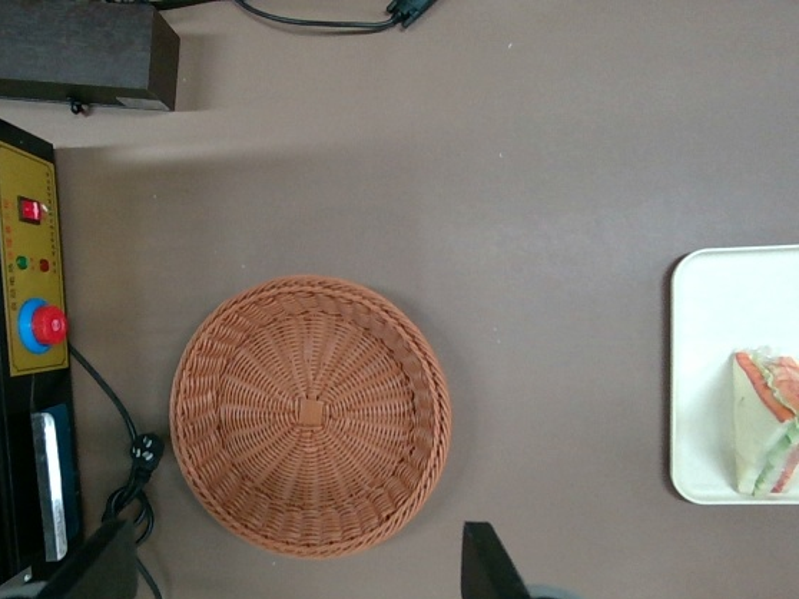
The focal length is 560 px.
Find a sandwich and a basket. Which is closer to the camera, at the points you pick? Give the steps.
Sandwich: at (765, 443), depth: about 51.5 cm
Basket: at (310, 413), depth: about 60.7 cm
Comparison: 51.5 < 60.7
Closer: sandwich
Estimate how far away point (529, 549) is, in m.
0.610
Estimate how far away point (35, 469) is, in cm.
56.7
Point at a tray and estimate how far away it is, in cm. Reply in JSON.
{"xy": [706, 371], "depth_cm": 57.6}
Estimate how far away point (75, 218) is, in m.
0.640
